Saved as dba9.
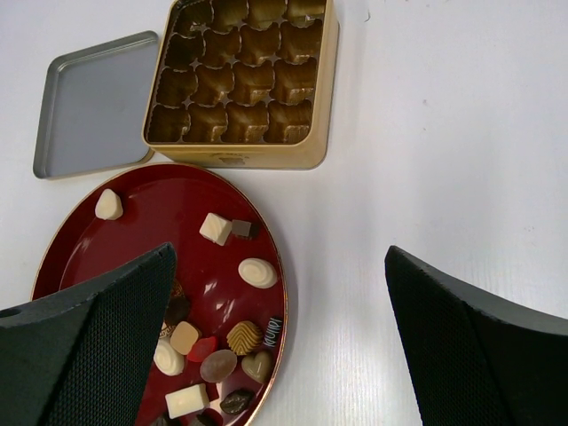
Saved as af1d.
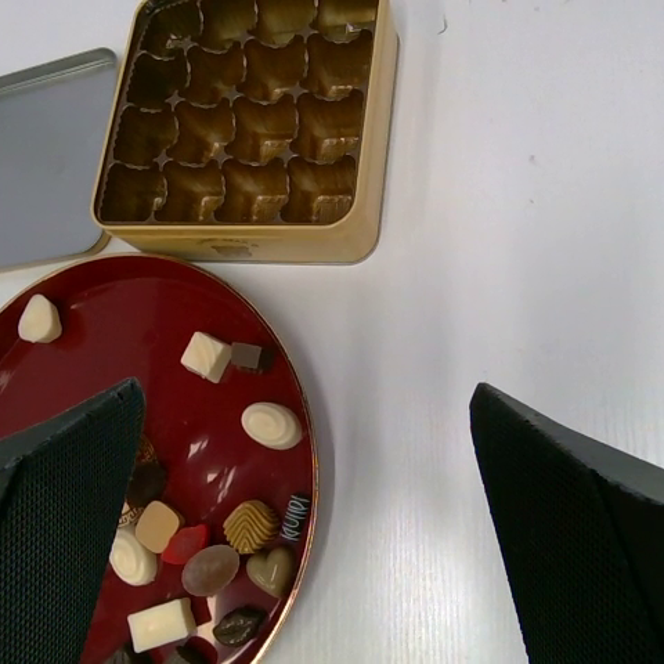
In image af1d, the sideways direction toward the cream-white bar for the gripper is left.
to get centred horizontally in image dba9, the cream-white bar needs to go right.
